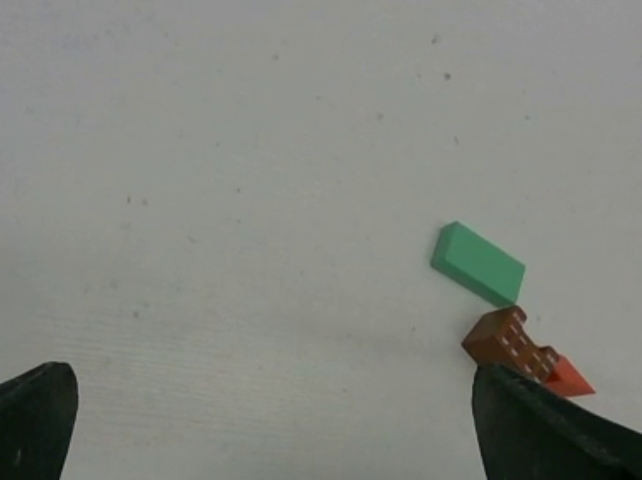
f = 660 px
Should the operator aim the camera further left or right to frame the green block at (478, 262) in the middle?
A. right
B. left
A

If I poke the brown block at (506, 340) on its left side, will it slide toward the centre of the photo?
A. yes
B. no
B

